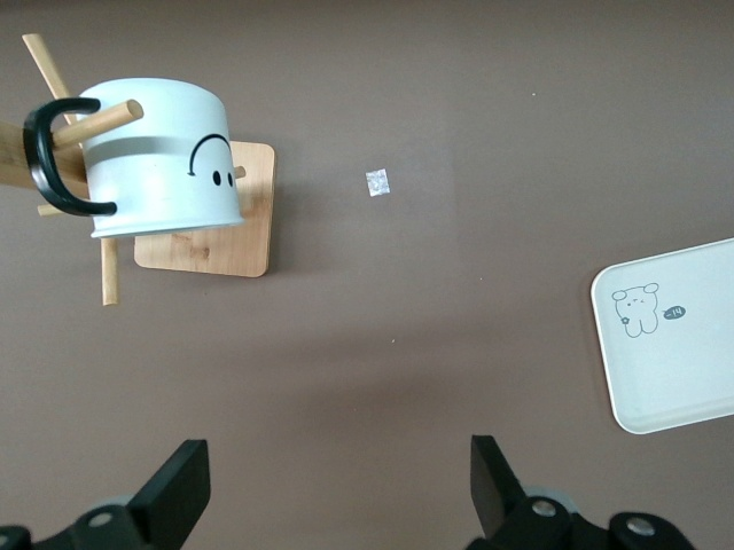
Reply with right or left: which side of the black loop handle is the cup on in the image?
right

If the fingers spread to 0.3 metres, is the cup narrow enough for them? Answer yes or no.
yes

